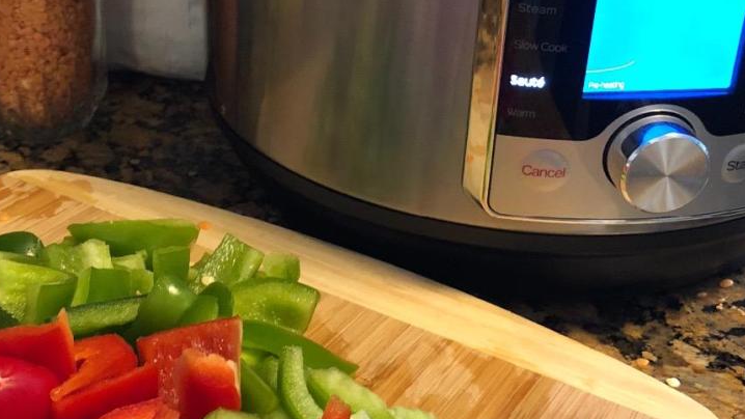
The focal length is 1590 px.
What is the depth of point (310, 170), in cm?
56.7
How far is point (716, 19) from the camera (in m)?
0.518
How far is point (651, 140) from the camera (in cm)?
52.5
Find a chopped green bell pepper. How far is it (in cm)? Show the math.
Position in the image: (136, 233)
Endpoints: (71, 233), (198, 233)
Span in the image = 198 - 71 = 127 px
True span ≈ 4.7 cm
Distance from the camera = focal length · true span / span in the image = 1590 · 4.7 / 127 = 58.8 cm
